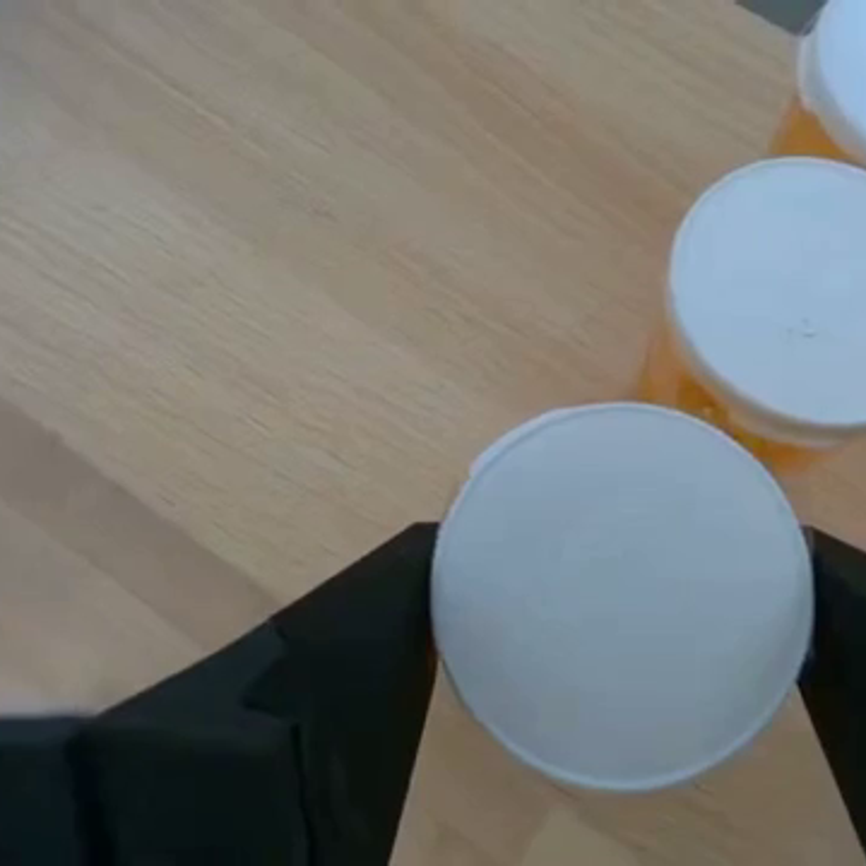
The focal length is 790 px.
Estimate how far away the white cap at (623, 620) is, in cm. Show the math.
True size ≈ 4.3 cm
Endpoints: (623, 402), (623, 790)
Size in the image = 790 − 402 = 388 px
Depth = focal length × true size / size in the image = 790 × 4.3 / 388 = 8.8 cm
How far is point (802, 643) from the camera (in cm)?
8.9
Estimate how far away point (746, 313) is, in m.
0.116
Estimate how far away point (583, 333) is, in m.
0.185
